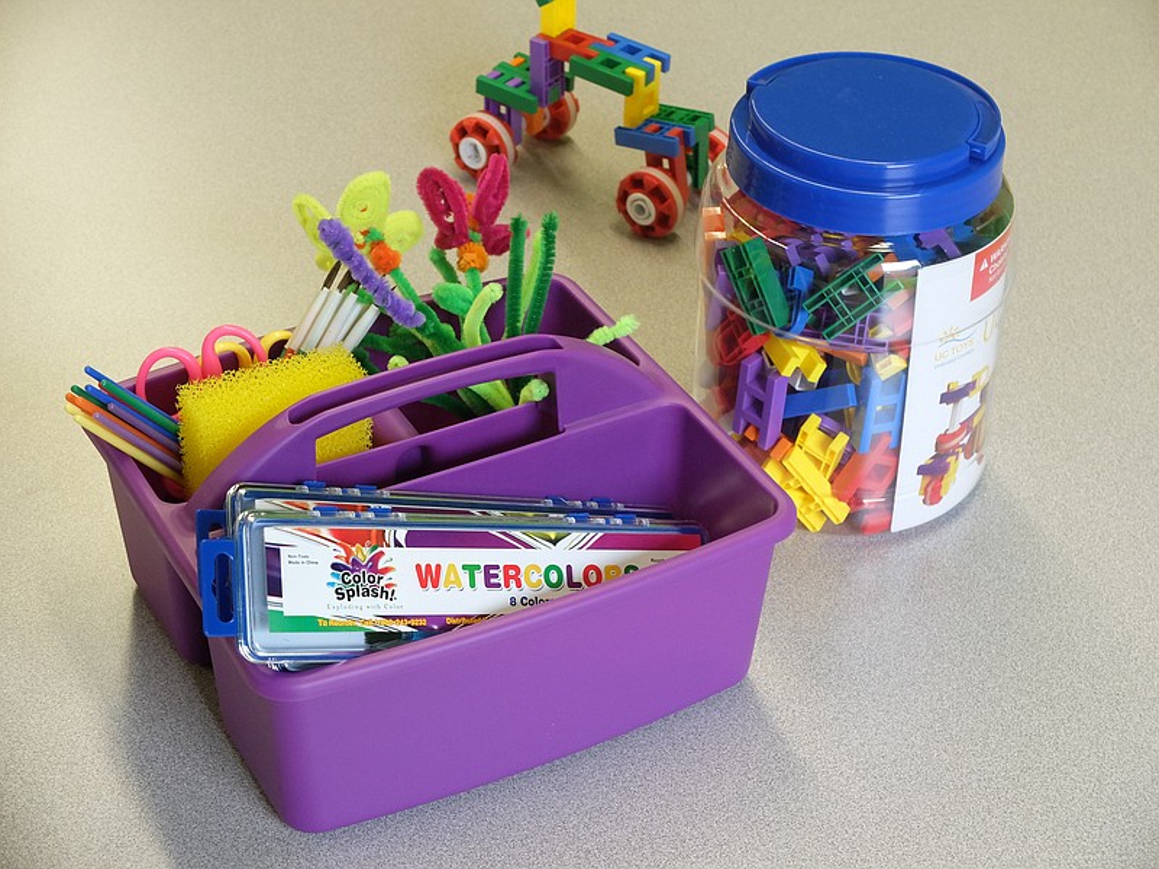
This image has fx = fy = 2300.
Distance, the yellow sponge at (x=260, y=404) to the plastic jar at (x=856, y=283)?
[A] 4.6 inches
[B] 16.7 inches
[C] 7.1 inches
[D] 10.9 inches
D
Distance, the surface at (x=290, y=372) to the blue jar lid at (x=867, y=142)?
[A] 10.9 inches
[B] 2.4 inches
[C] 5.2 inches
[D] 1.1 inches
A
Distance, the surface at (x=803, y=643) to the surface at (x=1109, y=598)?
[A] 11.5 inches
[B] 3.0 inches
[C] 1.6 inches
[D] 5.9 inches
D
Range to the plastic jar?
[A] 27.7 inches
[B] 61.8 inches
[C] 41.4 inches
C
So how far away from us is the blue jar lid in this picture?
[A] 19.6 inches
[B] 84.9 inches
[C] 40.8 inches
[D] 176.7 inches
C
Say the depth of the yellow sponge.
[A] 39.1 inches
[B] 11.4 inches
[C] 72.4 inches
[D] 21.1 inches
A
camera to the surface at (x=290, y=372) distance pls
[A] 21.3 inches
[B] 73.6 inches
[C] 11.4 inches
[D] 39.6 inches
D
